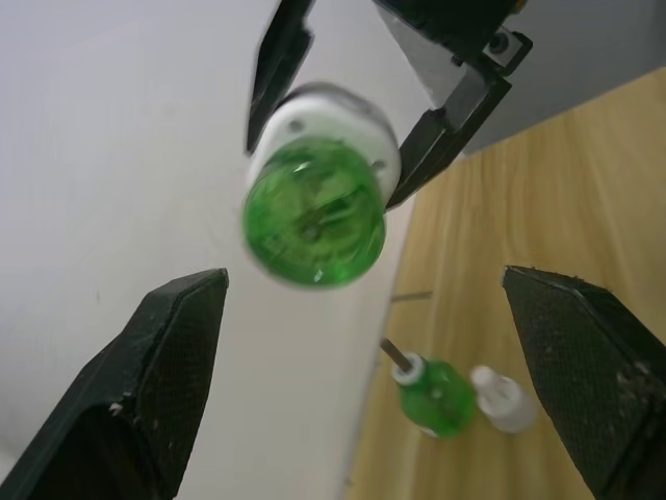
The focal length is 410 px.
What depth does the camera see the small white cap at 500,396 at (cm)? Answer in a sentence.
The small white cap at 500,396 is at a depth of 23.6 centimeters.

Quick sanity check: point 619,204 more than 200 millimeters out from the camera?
yes

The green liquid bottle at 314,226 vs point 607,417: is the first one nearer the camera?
no

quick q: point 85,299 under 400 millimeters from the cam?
yes

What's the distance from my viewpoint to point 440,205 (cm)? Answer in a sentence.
The camera sees point 440,205 at a depth of 48.3 centimeters.

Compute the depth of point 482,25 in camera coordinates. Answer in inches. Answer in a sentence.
From where the picture was taken, point 482,25 is about 5.0 inches away.

